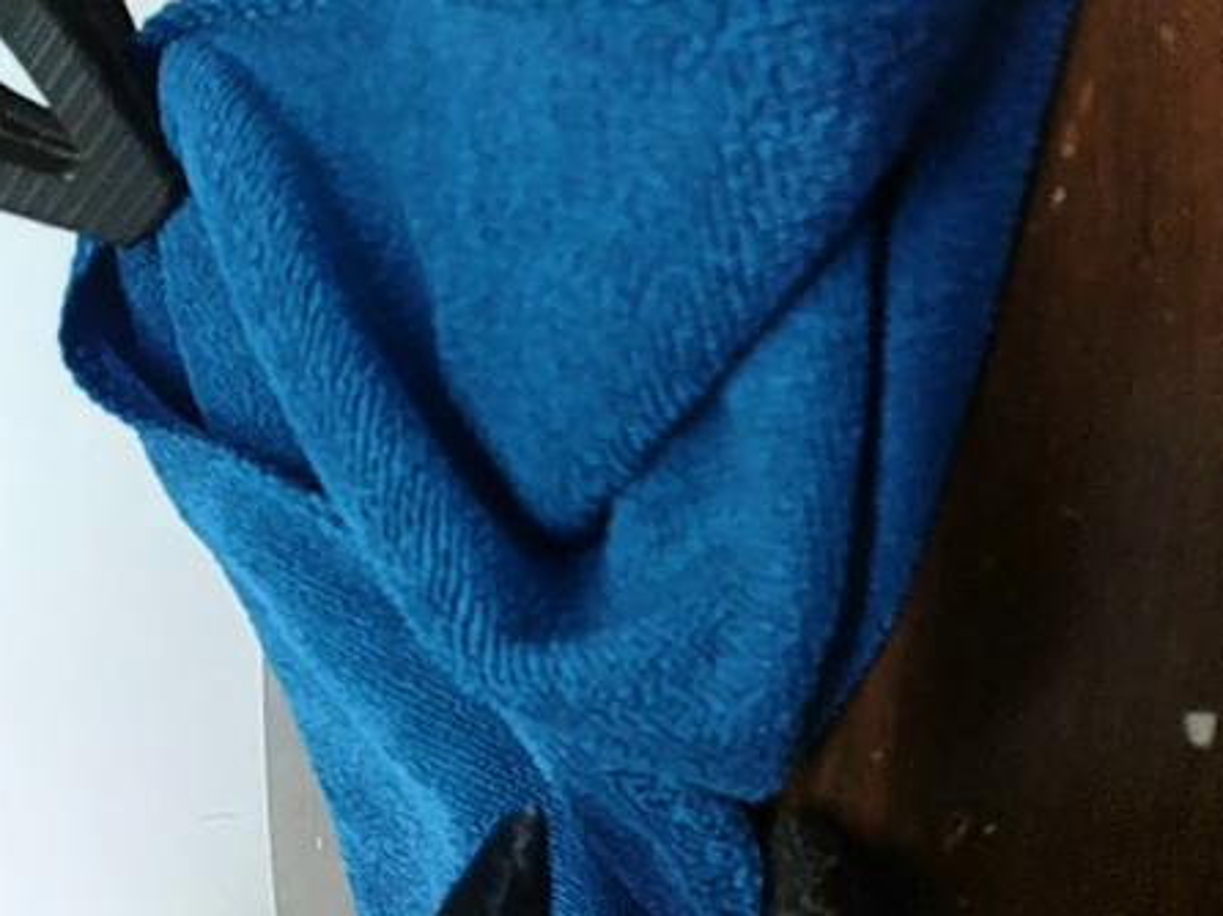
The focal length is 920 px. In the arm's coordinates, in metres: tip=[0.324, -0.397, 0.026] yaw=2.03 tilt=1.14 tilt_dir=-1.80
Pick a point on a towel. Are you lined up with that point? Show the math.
Towel: at (547, 344)
Going straight down, the gripper lands at: (661, 857)
Gap right in the picture: about 0.013 m (measured in the arm's xy plane; from this camera angle, the point appears left of the landing spot)
Gap up in the picture: about 0.053 m
Picture right, in the arm's axes = (cos(yaw), sin(yaw)) = (cos(2.03), sin(2.03)) = (-0.443, 0.896)
Picture up, in the arm's axes = (-sin(yaw), cos(yaw)) = (-0.896, -0.443)
Move = gap right * picture right + gap up * picture up = 0.013 * (-0.443, 0.896) + 0.053 * (-0.896, -0.443) = (-0.053, -0.012) m
New position = tip + move = (0.324, -0.397) + (-0.053, -0.012) = (0.271, -0.409) m
Distance to move = sqrt((-0.053)^2 + (-0.012)^2) = 0.054 m
Lined up (within 0.02 m)? 0.054 >= 0.02, so no
